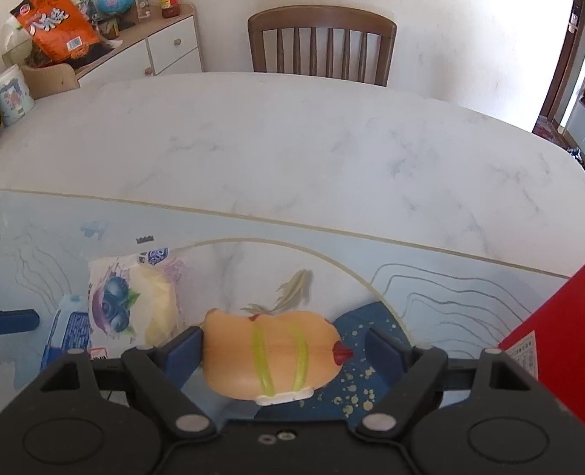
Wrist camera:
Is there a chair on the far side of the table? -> Yes, there's a wooden chair at the far edge of the table.
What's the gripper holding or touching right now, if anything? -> It has a toy hot dog between its black fingers, though I can't tell if they've closed on it.
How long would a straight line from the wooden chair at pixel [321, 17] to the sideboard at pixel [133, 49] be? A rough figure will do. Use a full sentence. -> Between the wooden chair at pixel [321, 17] and the sideboard at pixel [133, 49], the distance is 55 centimetres.
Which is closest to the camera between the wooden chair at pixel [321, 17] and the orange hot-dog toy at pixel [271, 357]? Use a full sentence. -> Between the wooden chair at pixel [321, 17] and the orange hot-dog toy at pixel [271, 357], the one more in the foreground is the orange hot-dog toy.
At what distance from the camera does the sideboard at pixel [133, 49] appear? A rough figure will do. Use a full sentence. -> The camera sees the sideboard at pixel [133, 49] at a depth of 67 centimetres.
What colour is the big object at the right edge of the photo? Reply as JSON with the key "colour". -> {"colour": "red"}
